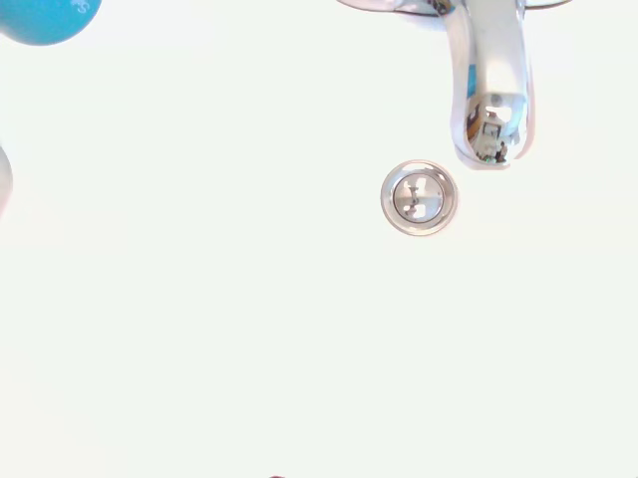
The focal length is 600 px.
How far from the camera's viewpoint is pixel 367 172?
1.424ft

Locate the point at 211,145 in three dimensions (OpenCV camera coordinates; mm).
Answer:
(-85, -71, 438)

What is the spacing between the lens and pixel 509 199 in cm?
43.0

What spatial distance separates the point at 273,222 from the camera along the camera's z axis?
43.3 centimetres

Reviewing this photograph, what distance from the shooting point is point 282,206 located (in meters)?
0.434

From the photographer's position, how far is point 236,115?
43.9cm

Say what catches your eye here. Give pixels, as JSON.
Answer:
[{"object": "drain", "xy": [420, 198]}]

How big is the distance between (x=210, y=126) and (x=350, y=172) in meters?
0.108

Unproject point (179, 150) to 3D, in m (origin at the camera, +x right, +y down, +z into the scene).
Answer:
(-0.108, -0.067, 0.438)

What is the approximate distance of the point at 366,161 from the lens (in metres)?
0.434

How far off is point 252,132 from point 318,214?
7.7 cm

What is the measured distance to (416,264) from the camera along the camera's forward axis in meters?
0.429

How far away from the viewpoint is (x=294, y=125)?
437 mm
